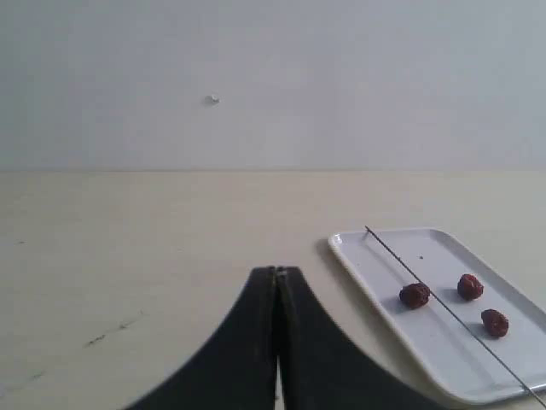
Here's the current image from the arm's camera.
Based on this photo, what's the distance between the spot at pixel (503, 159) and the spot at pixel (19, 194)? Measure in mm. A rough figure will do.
Approximately 889 mm.
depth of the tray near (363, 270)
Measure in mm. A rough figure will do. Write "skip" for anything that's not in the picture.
Approximately 507 mm.
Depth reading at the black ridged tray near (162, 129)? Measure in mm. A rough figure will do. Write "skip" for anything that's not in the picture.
skip
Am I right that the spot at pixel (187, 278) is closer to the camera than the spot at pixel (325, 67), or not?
Yes.
